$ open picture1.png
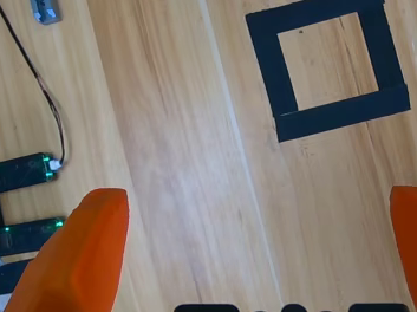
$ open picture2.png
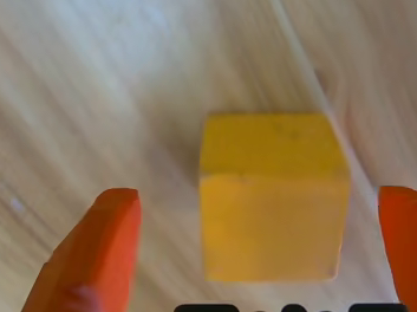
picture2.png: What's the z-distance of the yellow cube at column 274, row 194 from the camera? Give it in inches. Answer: About 4.8 in.
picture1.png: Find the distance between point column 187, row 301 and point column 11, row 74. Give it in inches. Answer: About 9.1 in.
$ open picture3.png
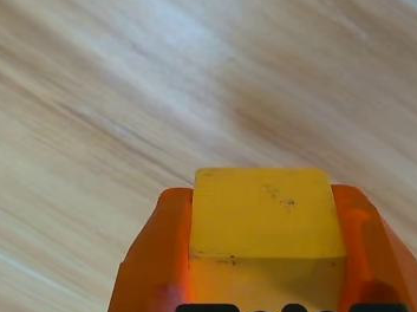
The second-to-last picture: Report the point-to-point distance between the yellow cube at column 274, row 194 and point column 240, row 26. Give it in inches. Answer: About 2.1 in.
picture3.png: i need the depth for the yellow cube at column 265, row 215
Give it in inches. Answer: About 5.2 in.
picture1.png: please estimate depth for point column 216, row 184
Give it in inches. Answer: About 14.2 in.
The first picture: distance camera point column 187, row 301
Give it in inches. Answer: About 14.2 in.
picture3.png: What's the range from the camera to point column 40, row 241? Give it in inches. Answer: About 9.7 in.
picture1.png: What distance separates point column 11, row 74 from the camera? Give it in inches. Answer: About 15.3 in.
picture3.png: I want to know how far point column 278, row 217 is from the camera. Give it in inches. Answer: About 5.1 in.
